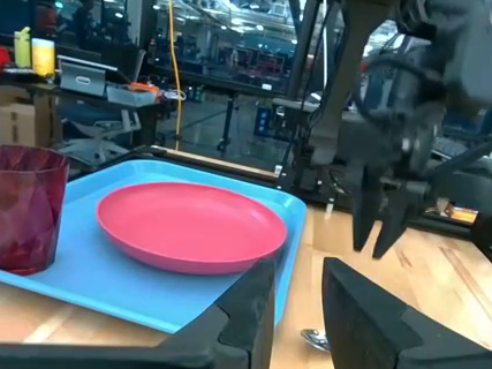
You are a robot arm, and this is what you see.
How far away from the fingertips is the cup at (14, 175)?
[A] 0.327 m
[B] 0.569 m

A

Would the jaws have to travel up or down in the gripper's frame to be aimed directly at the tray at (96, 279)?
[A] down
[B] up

A

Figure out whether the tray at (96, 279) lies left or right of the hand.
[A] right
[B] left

B

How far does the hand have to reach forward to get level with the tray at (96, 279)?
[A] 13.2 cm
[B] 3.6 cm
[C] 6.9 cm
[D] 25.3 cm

D

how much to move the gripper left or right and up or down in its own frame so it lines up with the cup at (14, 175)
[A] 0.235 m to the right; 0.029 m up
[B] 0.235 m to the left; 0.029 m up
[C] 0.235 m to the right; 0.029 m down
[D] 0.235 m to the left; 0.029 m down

D

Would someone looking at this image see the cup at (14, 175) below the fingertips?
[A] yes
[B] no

B

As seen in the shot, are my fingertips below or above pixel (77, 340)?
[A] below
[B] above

B

